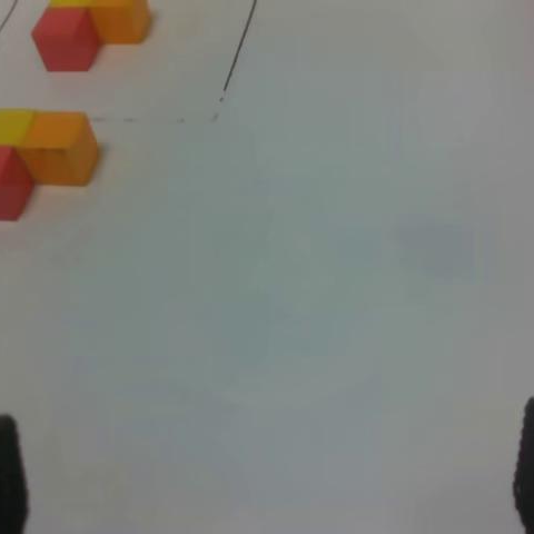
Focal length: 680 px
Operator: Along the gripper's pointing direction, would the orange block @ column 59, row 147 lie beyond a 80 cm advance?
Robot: No
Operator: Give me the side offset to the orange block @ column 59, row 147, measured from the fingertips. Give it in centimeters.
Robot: left 12.2
